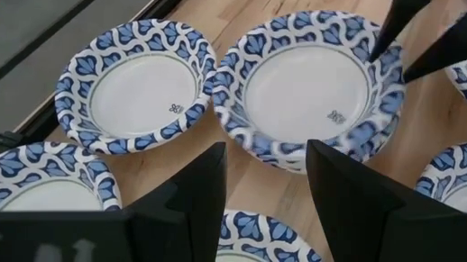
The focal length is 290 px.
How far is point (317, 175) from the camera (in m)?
0.092
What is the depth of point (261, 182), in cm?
29.3
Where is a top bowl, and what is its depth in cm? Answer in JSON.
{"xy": [136, 82], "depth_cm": 37.3}
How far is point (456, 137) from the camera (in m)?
0.304
